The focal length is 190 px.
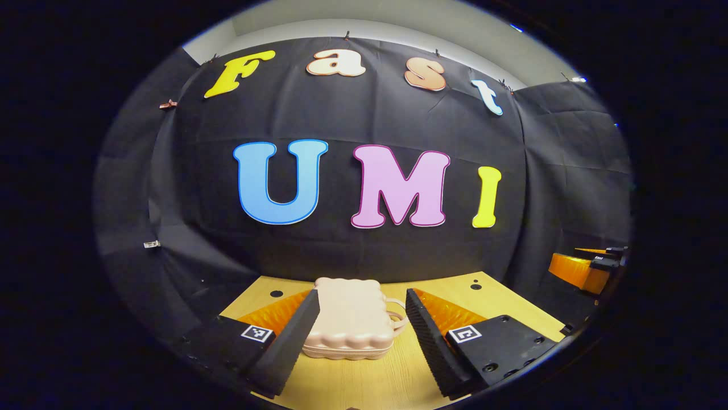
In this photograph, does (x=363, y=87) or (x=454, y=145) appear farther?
(x=454, y=145)

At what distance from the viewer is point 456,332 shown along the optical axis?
6.4cm

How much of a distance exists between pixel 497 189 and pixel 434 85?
61.5cm

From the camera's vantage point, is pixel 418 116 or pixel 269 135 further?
pixel 418 116

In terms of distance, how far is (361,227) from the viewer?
2.078 feet

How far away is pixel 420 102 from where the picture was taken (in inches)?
23.16

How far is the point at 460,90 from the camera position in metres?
0.61

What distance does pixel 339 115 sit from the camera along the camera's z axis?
1.804 feet

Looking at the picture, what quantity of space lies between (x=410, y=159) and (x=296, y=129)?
1.350ft

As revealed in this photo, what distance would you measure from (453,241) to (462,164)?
36.4cm

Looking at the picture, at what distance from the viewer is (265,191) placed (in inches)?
21.31

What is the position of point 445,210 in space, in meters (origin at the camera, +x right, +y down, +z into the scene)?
(0.304, 0.009, 0.678)

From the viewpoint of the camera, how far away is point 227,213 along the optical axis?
54.1cm

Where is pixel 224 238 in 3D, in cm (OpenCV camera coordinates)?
(-57.6, 13.7, 56.9)

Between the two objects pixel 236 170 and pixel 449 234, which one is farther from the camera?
pixel 449 234

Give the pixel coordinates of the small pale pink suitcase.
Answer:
(352, 319)

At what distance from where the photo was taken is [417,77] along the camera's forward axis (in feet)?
1.87

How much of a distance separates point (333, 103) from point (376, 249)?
2.037ft
